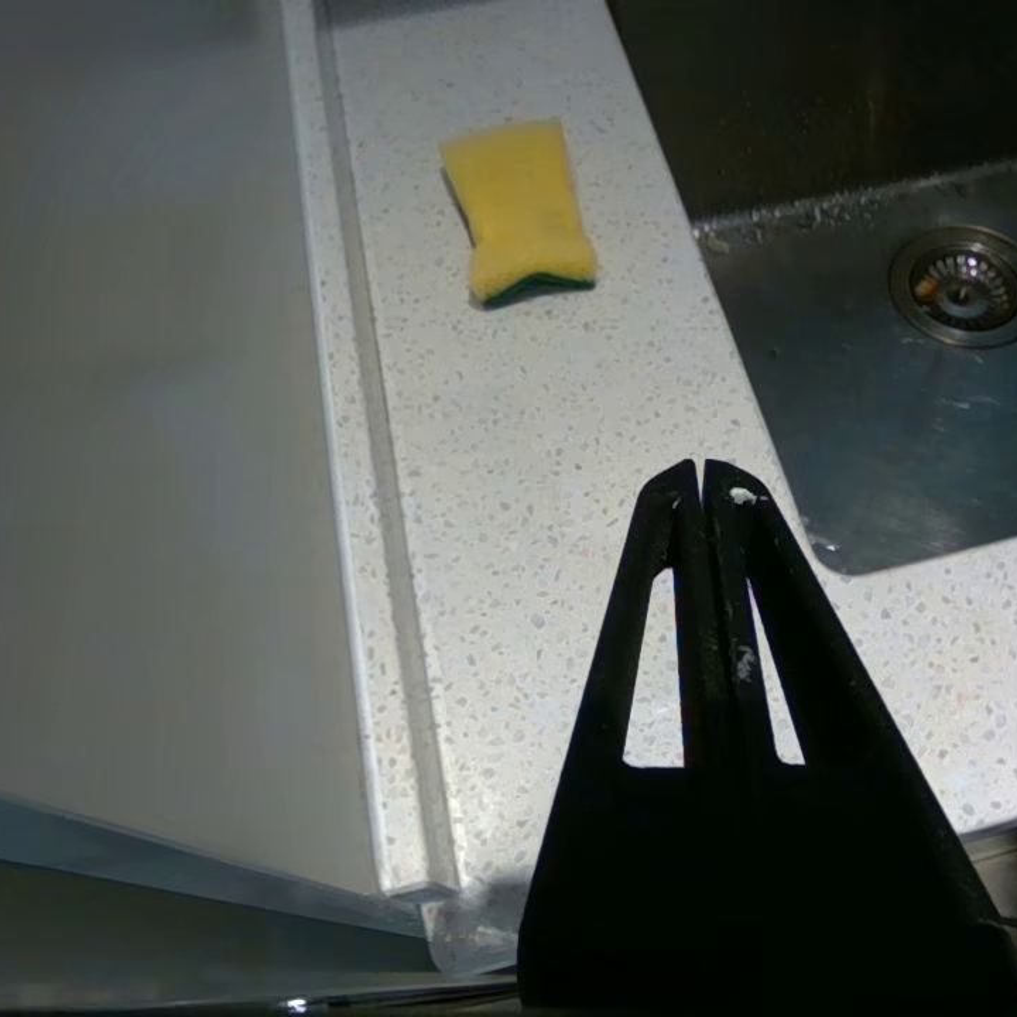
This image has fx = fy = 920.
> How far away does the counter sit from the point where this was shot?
38.1 centimeters
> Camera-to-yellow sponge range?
41.6 centimeters
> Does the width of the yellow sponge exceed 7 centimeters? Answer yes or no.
No
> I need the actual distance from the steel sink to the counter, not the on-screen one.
41.3 centimeters
